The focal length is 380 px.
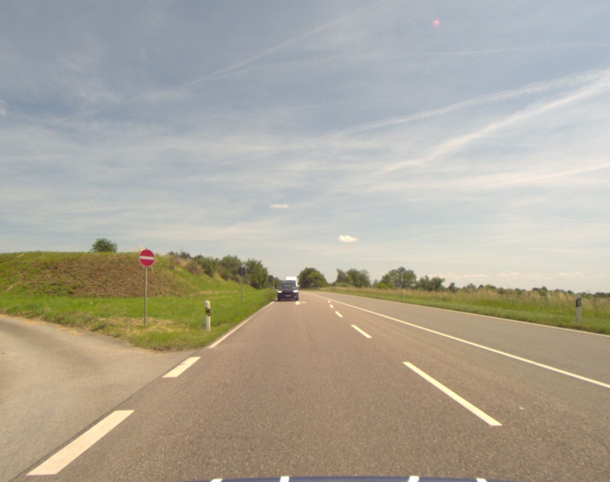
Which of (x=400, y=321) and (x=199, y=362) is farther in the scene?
(x=400, y=321)

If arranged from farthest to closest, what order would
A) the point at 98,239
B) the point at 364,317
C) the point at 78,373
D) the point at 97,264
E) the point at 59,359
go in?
the point at 98,239 → the point at 97,264 → the point at 364,317 → the point at 59,359 → the point at 78,373

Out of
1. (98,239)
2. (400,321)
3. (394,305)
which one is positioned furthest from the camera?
(98,239)

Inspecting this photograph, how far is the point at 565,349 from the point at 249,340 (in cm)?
789

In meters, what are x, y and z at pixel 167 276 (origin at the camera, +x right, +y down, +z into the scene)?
(-10.28, 2.65, 27.88)

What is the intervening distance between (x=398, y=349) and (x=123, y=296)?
19.8 metres

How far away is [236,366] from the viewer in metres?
7.45

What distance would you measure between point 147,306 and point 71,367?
9.82 m

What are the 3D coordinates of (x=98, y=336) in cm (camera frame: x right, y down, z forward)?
(-662, 304, 1161)

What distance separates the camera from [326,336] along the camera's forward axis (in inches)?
441

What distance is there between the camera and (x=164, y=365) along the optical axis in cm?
785

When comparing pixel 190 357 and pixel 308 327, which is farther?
pixel 308 327

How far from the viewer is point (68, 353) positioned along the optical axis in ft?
29.9

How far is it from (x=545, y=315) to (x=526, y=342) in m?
6.82

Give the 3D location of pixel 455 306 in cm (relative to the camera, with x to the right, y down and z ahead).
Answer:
(777, 347, 2011)

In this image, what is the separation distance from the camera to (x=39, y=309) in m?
15.8

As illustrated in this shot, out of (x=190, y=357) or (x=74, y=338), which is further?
(x=74, y=338)

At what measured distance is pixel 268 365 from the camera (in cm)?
755

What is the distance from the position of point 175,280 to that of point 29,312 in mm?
12437

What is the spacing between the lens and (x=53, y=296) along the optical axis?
21.4 m

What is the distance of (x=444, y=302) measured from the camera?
2467 cm

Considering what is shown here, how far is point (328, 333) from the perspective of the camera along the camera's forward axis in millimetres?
11720

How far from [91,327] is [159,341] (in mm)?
3907
